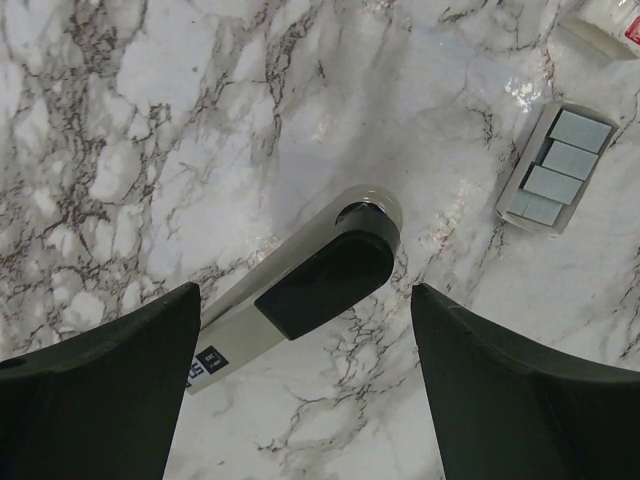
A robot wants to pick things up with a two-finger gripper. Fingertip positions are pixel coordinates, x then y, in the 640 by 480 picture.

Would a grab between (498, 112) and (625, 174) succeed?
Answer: Yes

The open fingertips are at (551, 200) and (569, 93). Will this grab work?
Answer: No

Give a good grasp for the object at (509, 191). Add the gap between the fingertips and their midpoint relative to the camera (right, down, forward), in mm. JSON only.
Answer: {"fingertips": [[498, 152], [600, 187]], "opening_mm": 53, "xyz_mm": [109, -36, 187]}

